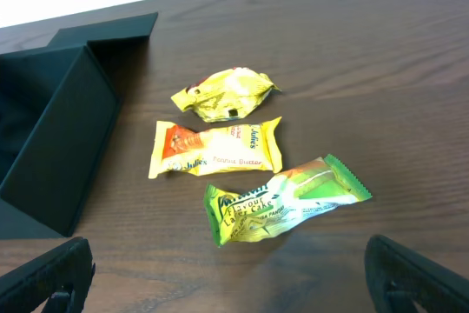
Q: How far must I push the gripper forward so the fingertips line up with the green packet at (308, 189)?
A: Approximately 108 millimetres
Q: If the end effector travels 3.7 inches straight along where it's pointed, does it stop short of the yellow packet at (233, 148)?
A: Yes
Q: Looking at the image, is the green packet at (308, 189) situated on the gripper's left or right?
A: Right
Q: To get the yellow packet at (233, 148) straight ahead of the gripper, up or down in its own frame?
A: Down
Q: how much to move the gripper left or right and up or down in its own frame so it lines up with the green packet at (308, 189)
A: Right: 62 millimetres, down: 39 millimetres
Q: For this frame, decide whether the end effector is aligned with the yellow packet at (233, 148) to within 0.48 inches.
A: No
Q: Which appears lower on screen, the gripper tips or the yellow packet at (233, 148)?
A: The gripper tips
